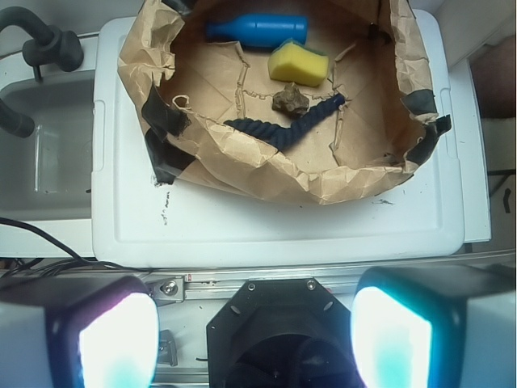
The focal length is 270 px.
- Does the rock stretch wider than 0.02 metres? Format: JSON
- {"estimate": true}
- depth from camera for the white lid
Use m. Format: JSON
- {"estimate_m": 0.285}
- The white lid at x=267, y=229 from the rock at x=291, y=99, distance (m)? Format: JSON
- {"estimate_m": 0.138}
